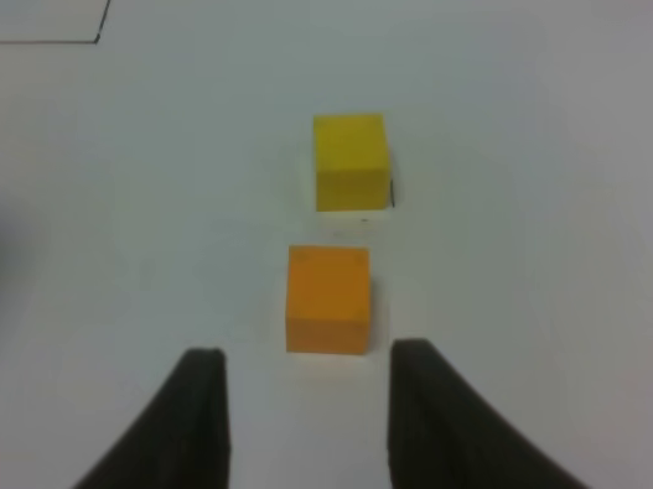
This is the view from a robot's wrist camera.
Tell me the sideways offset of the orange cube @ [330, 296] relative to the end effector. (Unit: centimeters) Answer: right 2.5 cm
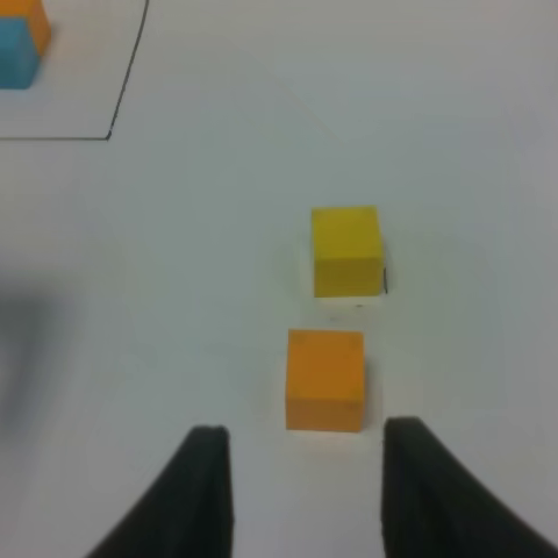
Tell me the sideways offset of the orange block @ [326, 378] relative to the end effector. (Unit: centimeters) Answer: right 2.4 cm
